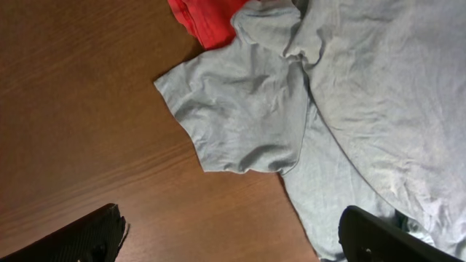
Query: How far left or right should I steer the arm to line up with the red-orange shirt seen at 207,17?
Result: left: 0.028 m
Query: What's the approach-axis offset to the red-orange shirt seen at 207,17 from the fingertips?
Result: 0.226 m
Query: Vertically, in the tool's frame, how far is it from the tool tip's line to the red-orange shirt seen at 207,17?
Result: up: 0.076 m
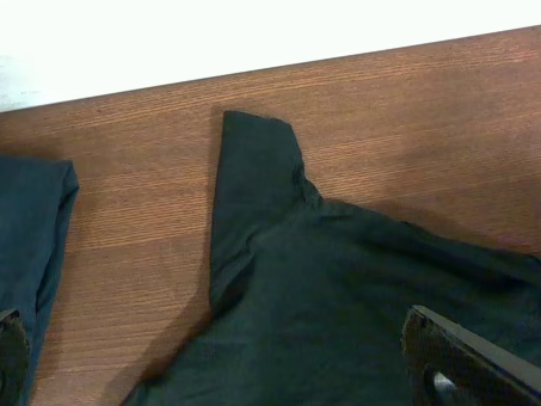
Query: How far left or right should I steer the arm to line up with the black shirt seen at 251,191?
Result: right: 0.031 m
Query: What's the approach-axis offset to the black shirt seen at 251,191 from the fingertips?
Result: 0.249 m
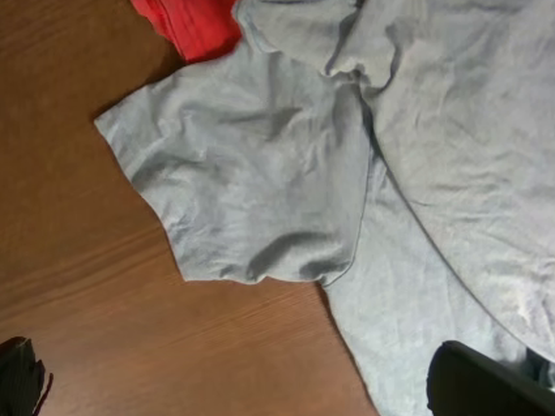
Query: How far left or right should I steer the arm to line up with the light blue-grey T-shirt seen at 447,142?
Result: right: 0.144 m
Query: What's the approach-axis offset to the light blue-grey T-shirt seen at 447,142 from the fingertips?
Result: 0.209 m
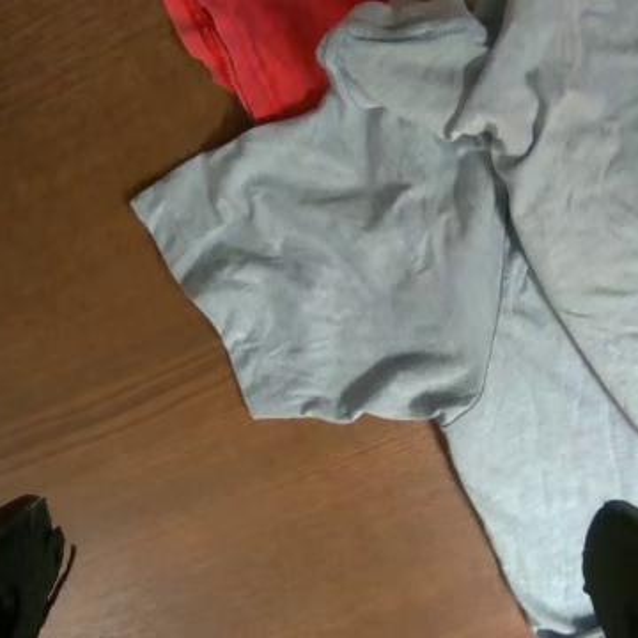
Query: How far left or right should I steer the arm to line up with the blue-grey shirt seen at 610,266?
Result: right: 0.147 m
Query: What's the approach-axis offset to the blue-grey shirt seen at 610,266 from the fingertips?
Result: 0.207 m
